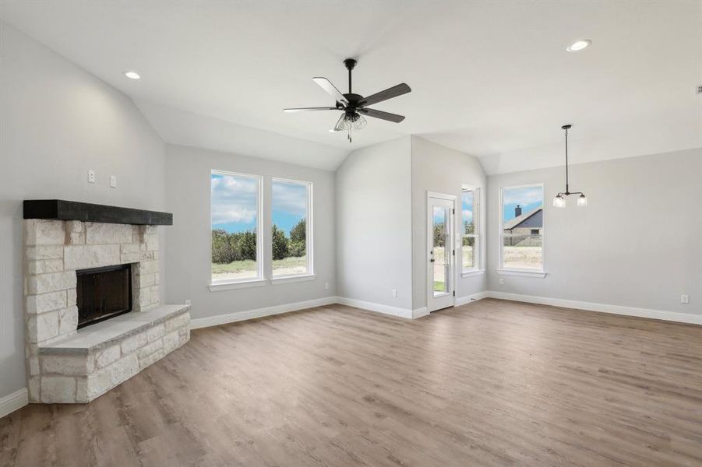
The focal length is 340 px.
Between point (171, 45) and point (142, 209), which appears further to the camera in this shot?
point (142, 209)

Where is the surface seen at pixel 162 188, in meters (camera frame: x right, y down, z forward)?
(-2.68, -0.64, 4.83)

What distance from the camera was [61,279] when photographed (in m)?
3.03

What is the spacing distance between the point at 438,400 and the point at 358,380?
0.78 metres

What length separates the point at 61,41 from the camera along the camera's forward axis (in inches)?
114

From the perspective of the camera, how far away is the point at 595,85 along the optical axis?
3.69m

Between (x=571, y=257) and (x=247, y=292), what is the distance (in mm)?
5946

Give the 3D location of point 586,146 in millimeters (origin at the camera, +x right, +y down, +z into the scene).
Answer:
(4071, -1503, 5871)

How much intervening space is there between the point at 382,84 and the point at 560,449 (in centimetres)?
351

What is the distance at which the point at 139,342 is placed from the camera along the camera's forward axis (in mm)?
3498

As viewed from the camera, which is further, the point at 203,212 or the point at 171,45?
the point at 203,212

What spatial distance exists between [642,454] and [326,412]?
6.90 feet

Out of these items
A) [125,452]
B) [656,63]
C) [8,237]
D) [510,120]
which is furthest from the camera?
[510,120]

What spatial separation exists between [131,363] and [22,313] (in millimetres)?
998

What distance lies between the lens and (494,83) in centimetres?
369

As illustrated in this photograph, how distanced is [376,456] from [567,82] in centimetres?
400

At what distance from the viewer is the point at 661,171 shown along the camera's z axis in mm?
5512

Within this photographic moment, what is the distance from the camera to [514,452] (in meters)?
2.17

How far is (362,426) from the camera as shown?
2479 mm

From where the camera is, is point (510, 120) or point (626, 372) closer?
point (626, 372)

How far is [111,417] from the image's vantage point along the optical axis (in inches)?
104

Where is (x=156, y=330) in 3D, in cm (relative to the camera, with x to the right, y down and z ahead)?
(-217, 108, 379)

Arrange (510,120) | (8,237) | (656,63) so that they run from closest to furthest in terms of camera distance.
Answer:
(8,237) → (656,63) → (510,120)
